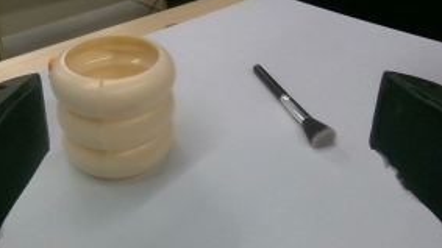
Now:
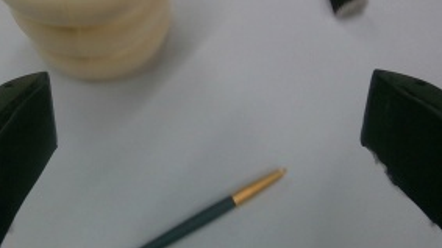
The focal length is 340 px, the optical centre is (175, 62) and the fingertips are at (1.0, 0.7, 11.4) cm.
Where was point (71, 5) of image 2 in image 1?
[102, 99]
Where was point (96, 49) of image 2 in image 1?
[114, 142]
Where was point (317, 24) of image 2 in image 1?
[296, 151]
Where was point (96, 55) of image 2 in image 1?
[113, 149]
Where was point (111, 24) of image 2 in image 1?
[127, 120]
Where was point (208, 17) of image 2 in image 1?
[205, 143]
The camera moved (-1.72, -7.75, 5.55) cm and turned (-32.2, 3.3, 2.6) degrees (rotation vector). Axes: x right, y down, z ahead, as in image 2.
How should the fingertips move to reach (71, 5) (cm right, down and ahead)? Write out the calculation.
Same point in image 1: (102, 99)
Lens distortion: small
With the camera's turn undone = (102, 99) rotated by (32.2, -3.3, -2.6) degrees = (69, -100)
Disparity in y = -100 - 5 = -105 px
Pixels from centre = -100 - 62 = -162 px
Depth = (focal length * move down - pixels from centre * move ahead) / disparity = (340 * (-7.75) - (-162) * 5.55) / (-105) = (-2635 - (-899.1)) / (-105) = -1735.9 / (-105) = 16.5 cm
Right of the camera = (x - centre x) * depth / focal length = (71 - 175) * 16.5 / 340 = -5.0 cm
Down from the camera = (y - centre y) * depth / focal length = (5 - 62) * 16.5 / 340 = -2.8 cm
From the fingertips = (right, down, depth) - fingertips = (-5.0, -2.8, 16.5) - (1.0, 0.7, 11.4) = (-6.0, -3.5, 5.1) cm
Between the fingers? no
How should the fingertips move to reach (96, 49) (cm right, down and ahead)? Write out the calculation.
Same point in image 1: (114, 142)
Lens distortion: small
With the camera's turn undone = (114, 142) rotated by (32.2, -3.3, -2.6) degrees = (90, -52)
Disparity in y = -52 - 49 = -101 px
Pixels from centre = -52 - 62 = -114 px
Depth = (focal length * move down - pixels from centre * move ahead) / disparity = (340 * (-7.75) - (-114) * 5.55) / (-101) = (-2635 - (-632.7)) / (-101) = -2002.3 / (-101) = 19.8 cm
Right of the camera = (x - centre x) * depth / focal length = (96 - 175) * 19.8 / 340 = -4.6 cm
Down from the camera = (y - centre y) * depth / focal length = (49 - 62) * 19.8 / 340 = -0.8 cm
From the fingertips = (right, down, depth) - fingertips = (-4.6, -0.8, 19.8) - (1.0, 0.7, 11.4) = (-5.6, -1.5, 8.4) cm
Between the fingers? no
